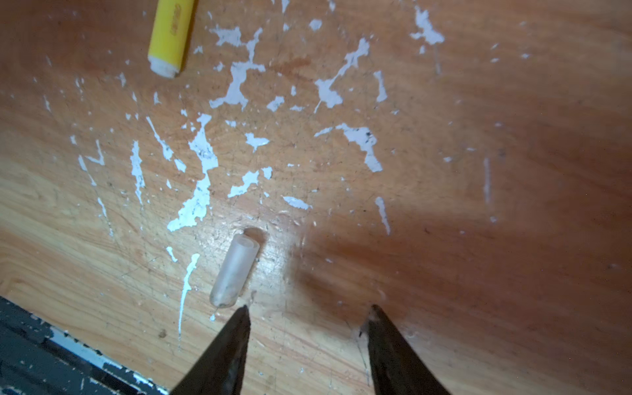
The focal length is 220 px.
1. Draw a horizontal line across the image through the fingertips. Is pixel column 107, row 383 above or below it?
below
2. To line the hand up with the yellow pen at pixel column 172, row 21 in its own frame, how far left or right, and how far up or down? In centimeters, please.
7 to the left, 11 up
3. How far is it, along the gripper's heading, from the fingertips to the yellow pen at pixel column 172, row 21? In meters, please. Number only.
0.09
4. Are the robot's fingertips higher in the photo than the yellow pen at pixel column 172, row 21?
no
